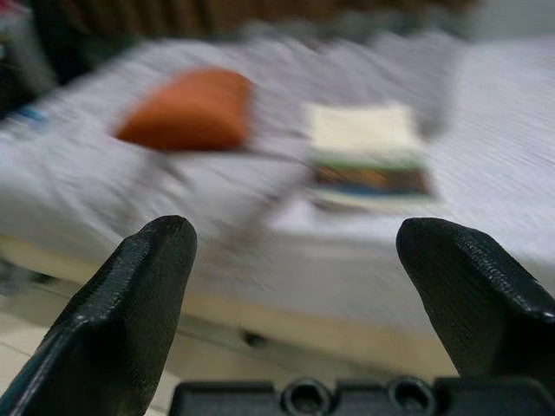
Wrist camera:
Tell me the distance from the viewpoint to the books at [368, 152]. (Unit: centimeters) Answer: 65.1 cm, roughly.
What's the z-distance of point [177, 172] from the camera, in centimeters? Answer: Its depth is about 63.1 cm.
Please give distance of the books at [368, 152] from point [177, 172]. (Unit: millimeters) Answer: The distance is about 354 mm.
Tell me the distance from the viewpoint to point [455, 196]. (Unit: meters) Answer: Depth: 0.554 m.
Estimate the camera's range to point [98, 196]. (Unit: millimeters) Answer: Depth: 707 mm.
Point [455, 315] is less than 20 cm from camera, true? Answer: Yes
